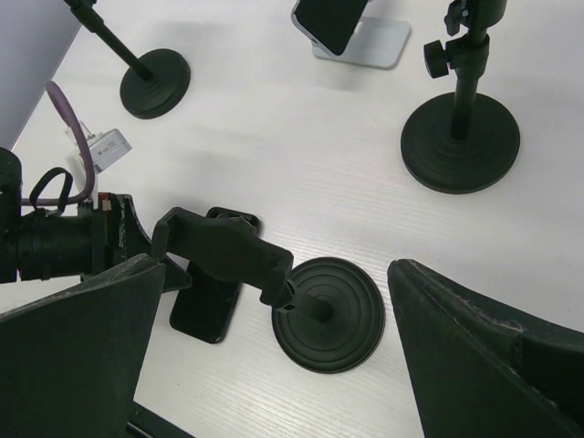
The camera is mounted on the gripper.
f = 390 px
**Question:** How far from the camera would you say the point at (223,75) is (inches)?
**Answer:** 21 in

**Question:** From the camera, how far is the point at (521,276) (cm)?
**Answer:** 36 cm

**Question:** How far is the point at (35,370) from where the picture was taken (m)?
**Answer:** 0.07 m

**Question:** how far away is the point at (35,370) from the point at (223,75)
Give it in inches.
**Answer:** 21 in

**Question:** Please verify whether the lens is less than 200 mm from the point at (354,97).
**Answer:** nope

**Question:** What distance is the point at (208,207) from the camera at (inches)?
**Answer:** 19 in

